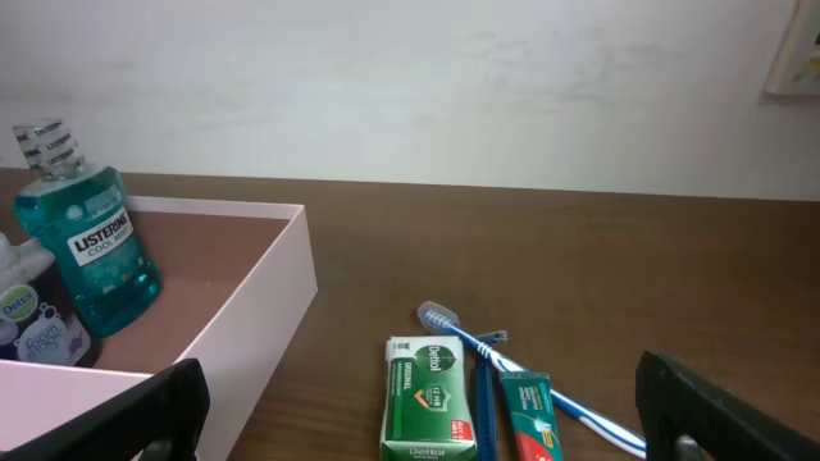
Operator: Shift needed to aim at the tube, excluding any forward motion in inches? Roughly is fine.
Robot: 3 in to the right, 6 in down
Operator: gripper cam: up or down to line up with the blue razor?
Robot: Down
Operator: Which direction and how far sideways to align the fingertips with the mouthwash in inches? Roughly is fine.
Robot: 10 in to the left
Operator: How far laterally do the gripper fingers have to travel to be aligned with the container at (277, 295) in inches? Roughly is fine.
Robot: 4 in to the left
Operator: Distance, please: fingertips to the toothbrush. (in inches) Roughly is fine.
Robot: 9 in
Operator: How far is the packet beyond where the jaws currently end, along the gripper axis in inches? Roughly is fine.
Robot: 5 in
